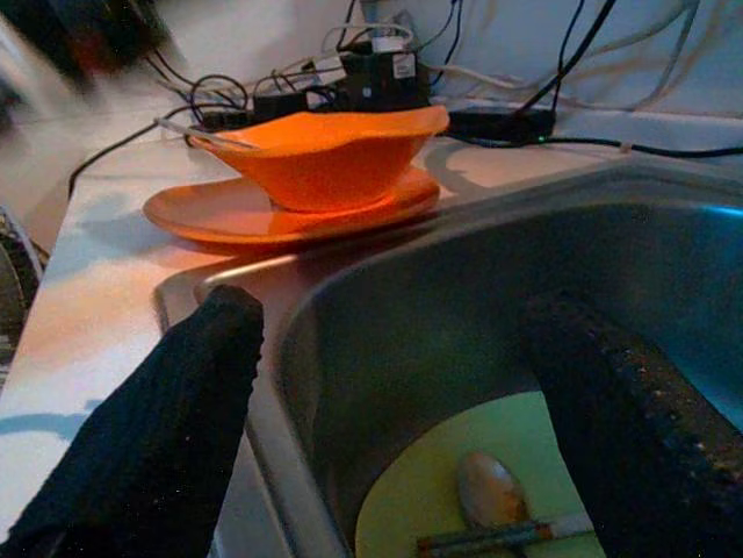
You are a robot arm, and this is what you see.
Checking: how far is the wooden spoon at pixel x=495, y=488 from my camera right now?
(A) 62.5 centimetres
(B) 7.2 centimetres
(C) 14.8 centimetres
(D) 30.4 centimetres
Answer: (D)
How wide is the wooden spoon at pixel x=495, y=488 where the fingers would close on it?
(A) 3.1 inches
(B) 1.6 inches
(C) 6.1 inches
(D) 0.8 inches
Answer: (B)
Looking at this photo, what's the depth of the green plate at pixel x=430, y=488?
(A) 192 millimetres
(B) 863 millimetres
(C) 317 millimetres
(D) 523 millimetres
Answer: (C)
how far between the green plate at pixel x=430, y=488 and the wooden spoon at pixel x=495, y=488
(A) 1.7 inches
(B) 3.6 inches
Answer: (A)
